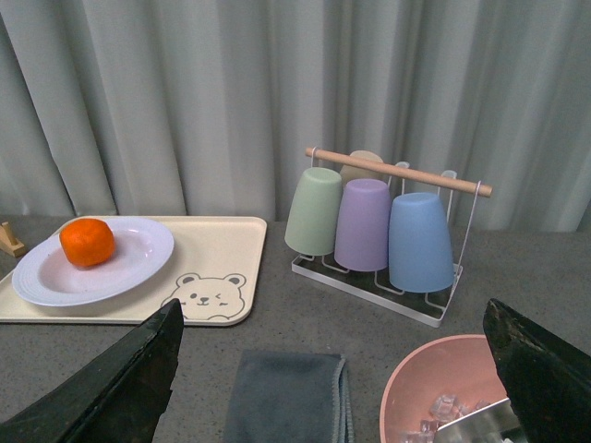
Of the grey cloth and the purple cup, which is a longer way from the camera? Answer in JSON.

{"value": "purple cup"}

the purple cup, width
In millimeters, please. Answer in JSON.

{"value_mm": 63}

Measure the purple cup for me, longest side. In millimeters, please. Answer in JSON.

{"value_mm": 119}

